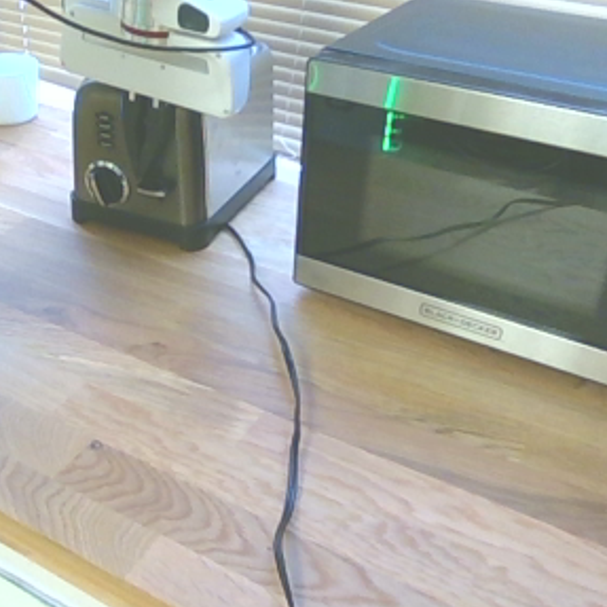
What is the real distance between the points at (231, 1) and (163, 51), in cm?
8.0
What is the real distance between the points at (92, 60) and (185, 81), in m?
0.106
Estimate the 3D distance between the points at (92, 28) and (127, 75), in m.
0.057
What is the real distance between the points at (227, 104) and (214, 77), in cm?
2.8
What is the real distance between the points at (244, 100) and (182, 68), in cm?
6.5
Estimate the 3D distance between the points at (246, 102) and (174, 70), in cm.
7.4
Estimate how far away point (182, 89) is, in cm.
78.7
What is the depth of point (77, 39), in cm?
82.0
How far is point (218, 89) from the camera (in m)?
0.768
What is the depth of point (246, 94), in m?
0.772
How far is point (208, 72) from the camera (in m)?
0.766
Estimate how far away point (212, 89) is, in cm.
77.1
